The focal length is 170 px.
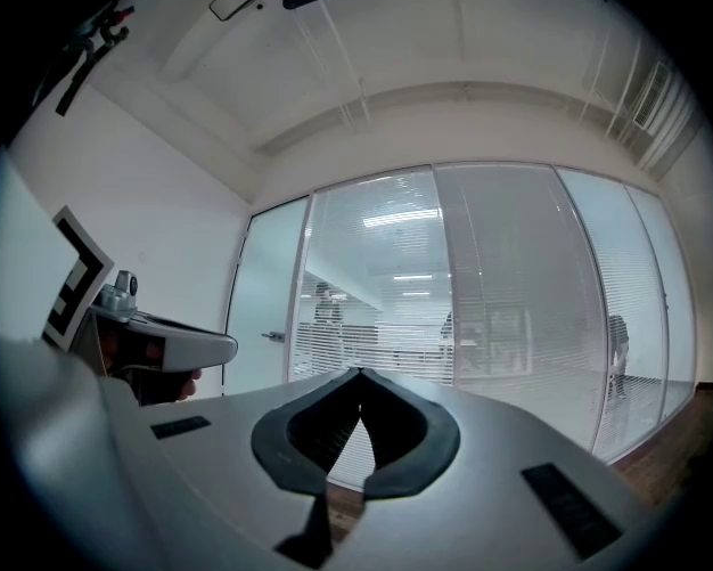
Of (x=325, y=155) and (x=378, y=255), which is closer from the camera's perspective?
(x=378, y=255)

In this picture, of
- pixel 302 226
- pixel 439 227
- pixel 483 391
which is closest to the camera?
pixel 483 391

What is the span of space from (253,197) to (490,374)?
2.967 meters

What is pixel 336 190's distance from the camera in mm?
1427

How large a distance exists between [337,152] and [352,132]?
40.4 cm

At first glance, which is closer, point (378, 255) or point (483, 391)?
point (483, 391)

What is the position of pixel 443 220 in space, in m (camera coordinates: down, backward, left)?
(-0.418, -0.993, -0.562)

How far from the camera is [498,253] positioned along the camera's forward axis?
32.14 inches

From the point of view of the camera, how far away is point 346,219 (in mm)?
1283

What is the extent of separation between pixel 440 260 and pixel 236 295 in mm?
1883

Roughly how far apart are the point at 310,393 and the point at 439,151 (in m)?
1.768

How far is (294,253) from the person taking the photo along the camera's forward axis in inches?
54.78

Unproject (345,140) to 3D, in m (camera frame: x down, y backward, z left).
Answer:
(-1.688, -1.636, 0.127)

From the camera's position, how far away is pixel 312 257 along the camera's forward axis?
1.301 m

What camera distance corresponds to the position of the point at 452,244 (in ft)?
3.067

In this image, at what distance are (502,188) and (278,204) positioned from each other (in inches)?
82.45

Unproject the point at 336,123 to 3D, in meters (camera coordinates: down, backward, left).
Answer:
(-2.192, -1.785, 0.272)

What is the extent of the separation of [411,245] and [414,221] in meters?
0.183

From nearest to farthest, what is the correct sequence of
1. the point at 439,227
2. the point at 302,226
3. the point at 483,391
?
the point at 483,391 → the point at 439,227 → the point at 302,226

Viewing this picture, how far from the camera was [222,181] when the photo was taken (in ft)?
5.210

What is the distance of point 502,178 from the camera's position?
89.9 cm

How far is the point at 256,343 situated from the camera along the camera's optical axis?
1299 millimetres

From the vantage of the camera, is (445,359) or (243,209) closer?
(445,359)
